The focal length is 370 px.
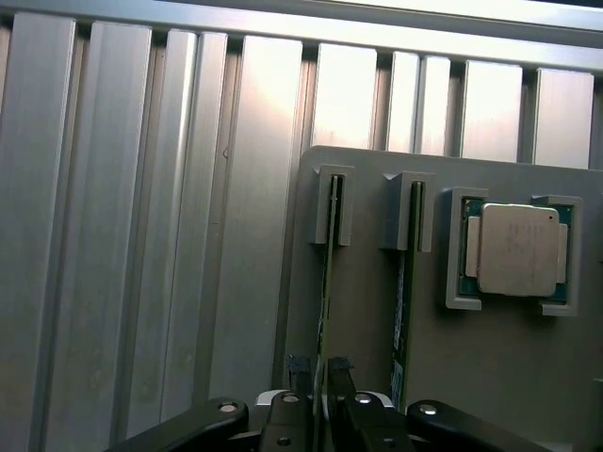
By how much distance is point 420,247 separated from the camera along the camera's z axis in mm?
163

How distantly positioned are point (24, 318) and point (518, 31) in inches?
11.85

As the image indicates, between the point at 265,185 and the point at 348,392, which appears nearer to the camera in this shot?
the point at 348,392

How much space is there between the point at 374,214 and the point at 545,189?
9.0 cm

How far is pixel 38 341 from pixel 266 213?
13.1 centimetres

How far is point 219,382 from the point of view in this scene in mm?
185

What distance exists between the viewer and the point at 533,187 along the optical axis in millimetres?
189

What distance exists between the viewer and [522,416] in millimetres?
185

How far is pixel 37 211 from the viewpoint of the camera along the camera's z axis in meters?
0.19

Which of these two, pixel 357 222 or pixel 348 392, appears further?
pixel 357 222

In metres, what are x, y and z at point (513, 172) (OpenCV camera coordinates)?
(0.110, -0.030, 0.190)

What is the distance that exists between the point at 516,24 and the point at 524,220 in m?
0.11

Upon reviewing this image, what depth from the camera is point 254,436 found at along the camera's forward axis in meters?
0.10

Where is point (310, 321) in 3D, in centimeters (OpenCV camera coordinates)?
(0.5, 4.6, 18.5)

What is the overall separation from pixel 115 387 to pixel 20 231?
93 millimetres

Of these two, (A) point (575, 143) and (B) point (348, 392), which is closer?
(B) point (348, 392)

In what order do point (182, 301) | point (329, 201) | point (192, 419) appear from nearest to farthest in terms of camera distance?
point (192, 419), point (329, 201), point (182, 301)

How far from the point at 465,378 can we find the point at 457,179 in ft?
0.33

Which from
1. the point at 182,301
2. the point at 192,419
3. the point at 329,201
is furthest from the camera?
the point at 182,301

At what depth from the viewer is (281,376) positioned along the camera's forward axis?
0.613 feet

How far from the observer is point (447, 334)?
18.4 cm

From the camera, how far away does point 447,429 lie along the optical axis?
93 mm

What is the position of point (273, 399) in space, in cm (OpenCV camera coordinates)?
(-0.8, 4.9, 10.8)
